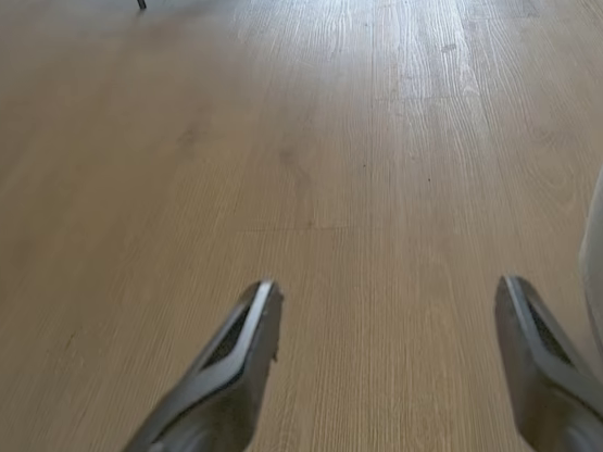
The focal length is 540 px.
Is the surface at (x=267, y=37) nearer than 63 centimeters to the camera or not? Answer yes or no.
No.
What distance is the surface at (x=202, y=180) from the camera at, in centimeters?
78.0 centimeters.
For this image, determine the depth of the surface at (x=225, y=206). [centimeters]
73.4 centimeters.
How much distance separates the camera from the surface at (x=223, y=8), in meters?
1.200 meters.
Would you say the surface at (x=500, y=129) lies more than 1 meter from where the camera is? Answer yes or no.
No.
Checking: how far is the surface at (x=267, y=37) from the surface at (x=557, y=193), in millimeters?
665 millimeters.
